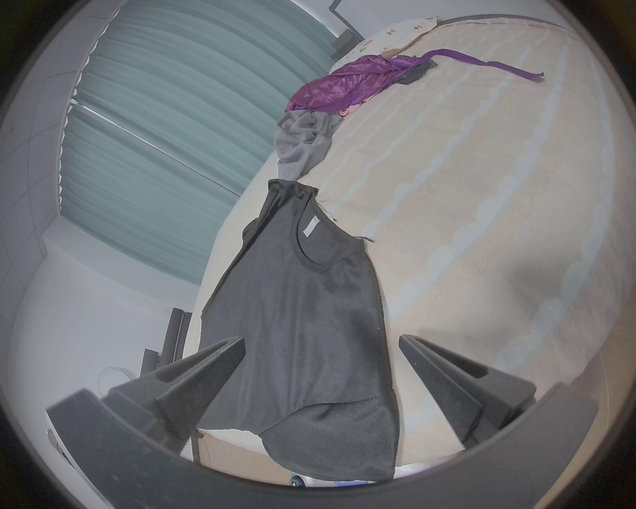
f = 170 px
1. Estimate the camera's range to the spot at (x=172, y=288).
Approximately 192.5 cm.
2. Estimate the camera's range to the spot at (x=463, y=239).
Approximately 10.2 cm.
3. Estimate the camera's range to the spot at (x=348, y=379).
Approximately 11.5 cm.
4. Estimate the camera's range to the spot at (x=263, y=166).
Approximately 104.9 cm.
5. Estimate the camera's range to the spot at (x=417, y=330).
Approximately 10.4 cm.
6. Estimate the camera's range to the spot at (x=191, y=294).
Approximately 211.2 cm.
